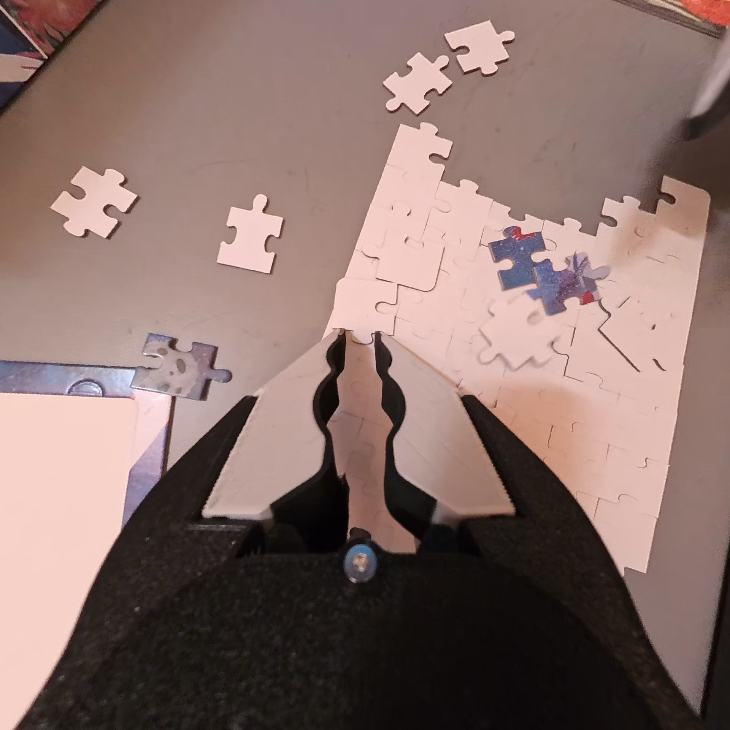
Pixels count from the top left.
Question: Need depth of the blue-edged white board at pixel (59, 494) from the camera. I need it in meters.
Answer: Around 0.137 meters.

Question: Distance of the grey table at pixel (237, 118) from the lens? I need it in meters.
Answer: Around 0.167 meters.

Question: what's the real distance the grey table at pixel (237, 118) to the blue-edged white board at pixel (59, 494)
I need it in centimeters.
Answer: Around 20.5 centimeters.

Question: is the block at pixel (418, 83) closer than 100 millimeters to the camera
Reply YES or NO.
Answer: NO.

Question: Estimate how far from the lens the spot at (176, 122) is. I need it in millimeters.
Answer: Around 164 millimeters.

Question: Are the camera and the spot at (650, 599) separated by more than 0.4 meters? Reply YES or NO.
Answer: NO.

